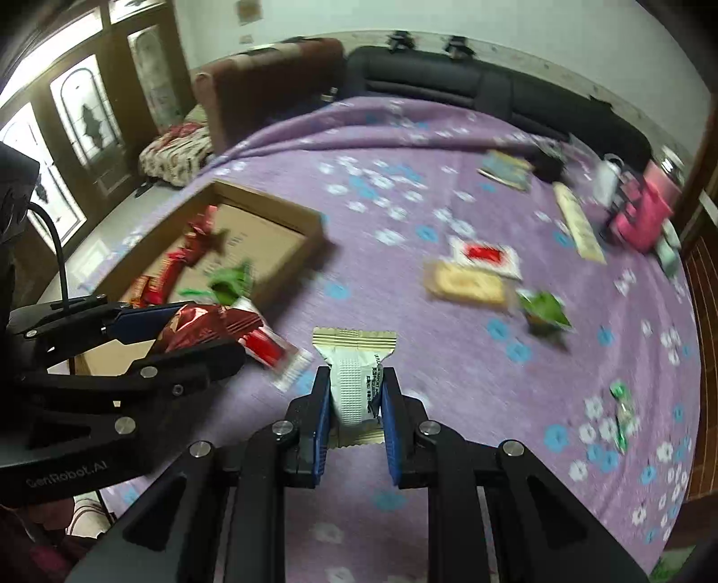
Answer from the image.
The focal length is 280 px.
Question: Please report the distance between the lens and the white pack at 354,381. Answer in metres. A rough figure will do. Number only.
Answer: 0.10

Question: the spot at pixel 235,357 vs the spot at pixel 392,158, which is further away
Answer: spot at pixel 392,158

Question: What distance is the spot at pixel 135,196 from the camera at? Answer in metres. A rough figure will do. Number only.
Answer: 1.94

Question: Which is nearer in depth, the spot at pixel 473,312 or the spot at pixel 228,434?
Answer: spot at pixel 228,434

Question: How far is the spot at pixel 591,341 from me, looking through this camera? Answer in metres. A rough figure will do. Number only.
Answer: 0.20

Question: Now find how far the white pack at 354,381 is from the spot at pixel 135,196. Answer in metres. A rough figure will do. Number only.
Answer: 3.06

